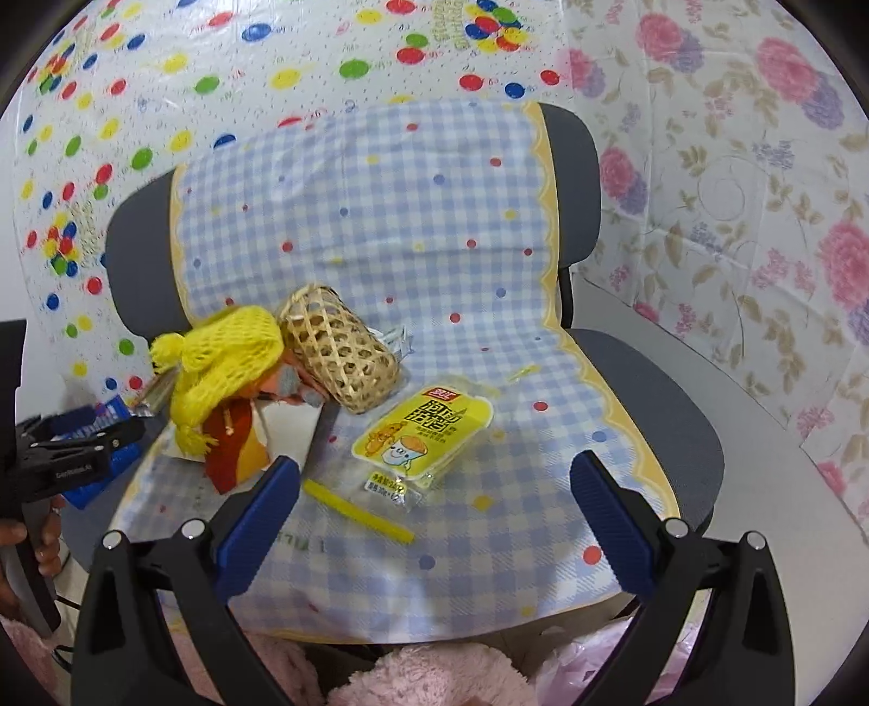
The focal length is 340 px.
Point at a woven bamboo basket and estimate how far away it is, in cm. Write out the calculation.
Pixel: (342, 353)
Edges: (310, 372), (363, 324)
Span in pixels = √((363 - 310)² + (372 - 324)²) = 72 px
True span ≈ 7.2 cm
Depth = focal length × true span / span in pixels = 340 × 7.2 / 72 = 34.0 cm
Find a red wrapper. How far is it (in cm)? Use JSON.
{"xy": [231, 448], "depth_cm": 27.3}
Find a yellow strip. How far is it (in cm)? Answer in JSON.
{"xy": [359, 511], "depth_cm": 23.2}
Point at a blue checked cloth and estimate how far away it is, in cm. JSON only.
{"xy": [381, 228], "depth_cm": 41.2}
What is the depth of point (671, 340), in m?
0.522
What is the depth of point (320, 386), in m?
0.315
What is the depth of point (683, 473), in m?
0.230
